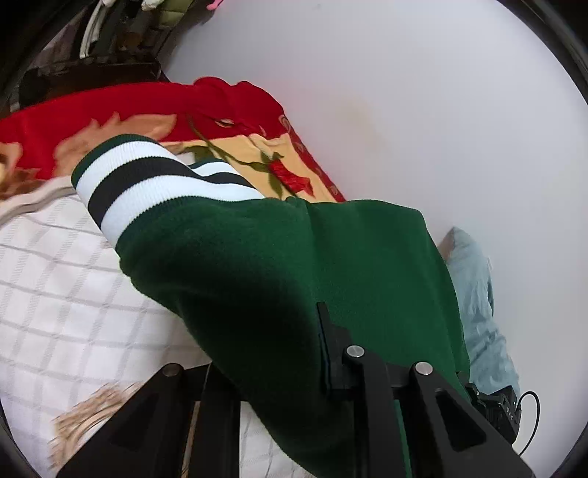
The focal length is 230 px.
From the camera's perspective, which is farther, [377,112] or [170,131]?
[377,112]

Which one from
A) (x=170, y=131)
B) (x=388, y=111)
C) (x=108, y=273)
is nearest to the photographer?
(x=108, y=273)

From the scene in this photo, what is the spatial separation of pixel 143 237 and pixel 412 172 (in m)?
0.846

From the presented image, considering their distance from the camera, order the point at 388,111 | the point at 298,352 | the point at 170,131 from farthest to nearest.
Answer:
the point at 388,111
the point at 170,131
the point at 298,352

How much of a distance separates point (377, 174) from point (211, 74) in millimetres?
962

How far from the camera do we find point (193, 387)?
0.223 ft

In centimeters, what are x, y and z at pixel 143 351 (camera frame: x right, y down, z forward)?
(-20.9, 14.4, 23.1)

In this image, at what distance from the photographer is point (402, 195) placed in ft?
2.506

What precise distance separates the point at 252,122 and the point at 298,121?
0.275 meters

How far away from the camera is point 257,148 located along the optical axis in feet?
1.924

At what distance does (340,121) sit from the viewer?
2.430 ft

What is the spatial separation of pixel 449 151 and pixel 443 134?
0.066m

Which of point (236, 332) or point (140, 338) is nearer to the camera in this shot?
point (236, 332)

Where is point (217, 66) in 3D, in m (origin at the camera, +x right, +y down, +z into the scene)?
(-0.392, -0.911, 0.797)

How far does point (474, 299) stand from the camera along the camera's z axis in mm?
502

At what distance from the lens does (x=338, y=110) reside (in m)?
0.722

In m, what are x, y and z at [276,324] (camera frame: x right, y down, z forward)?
(-0.007, 0.028, 0.076)

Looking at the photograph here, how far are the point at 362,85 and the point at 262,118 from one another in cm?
39.2

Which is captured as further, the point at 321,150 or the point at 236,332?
the point at 321,150

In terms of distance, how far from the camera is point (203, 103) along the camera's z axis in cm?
48.3

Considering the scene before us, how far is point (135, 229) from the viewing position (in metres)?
0.079

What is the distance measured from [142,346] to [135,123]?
1.359ft

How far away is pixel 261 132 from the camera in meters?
0.629
